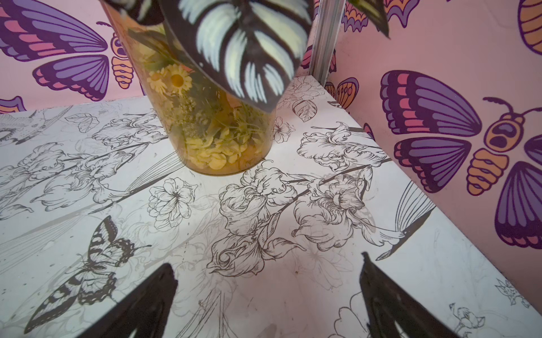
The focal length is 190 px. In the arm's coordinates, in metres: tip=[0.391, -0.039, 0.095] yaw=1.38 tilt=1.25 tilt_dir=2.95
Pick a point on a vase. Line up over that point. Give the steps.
Vase: at (219, 131)
Spot straight below the gripper: (267, 311)
Offset right in the image ≈ -0.053 m
Offset up in the image ≈ 0.138 m
Image right, in the arm's axes = (cos(yaw), sin(yaw)) = (cos(1.38), sin(1.38)) = (0.190, 0.982)
Image up, in the arm's axes = (-sin(yaw), cos(yaw)) = (-0.982, 0.190)
Move = offset right × image right + offset up × image up = -0.053 × (0.190, 0.982) + 0.138 × (-0.982, 0.190) = (-0.146, -0.026) m
Target = tip + move = (0.391, -0.039) + (-0.146, -0.026) = (0.245, -0.065) m
Distance to move = √((-0.146)² + (-0.026)²) = 0.148 m
Already lined up (within 0.02 m)? 0.148 ≥ 0.02, so no
